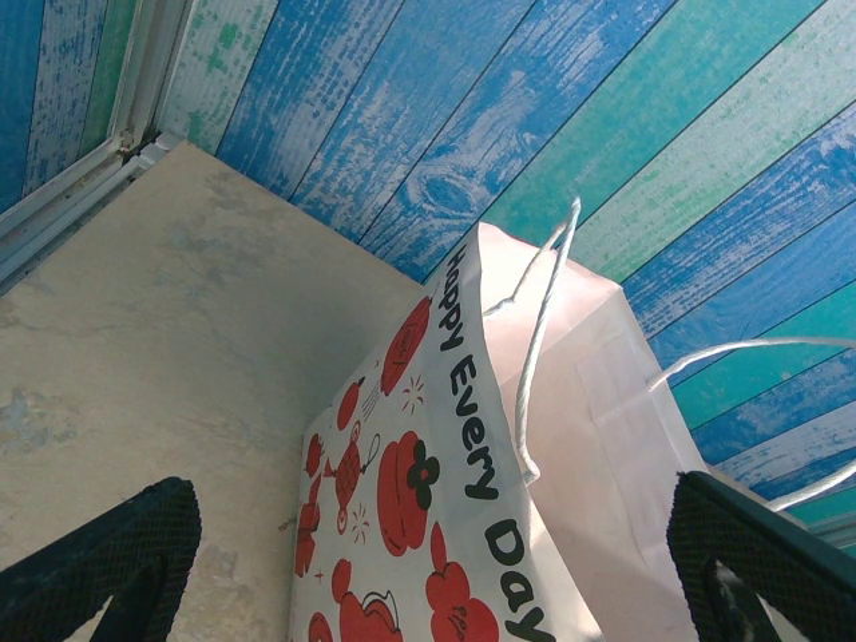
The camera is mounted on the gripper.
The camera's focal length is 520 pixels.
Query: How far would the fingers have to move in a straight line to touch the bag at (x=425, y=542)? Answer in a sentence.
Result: Distance from the claw tips to the bag at (x=425, y=542) is estimated at 141 mm.
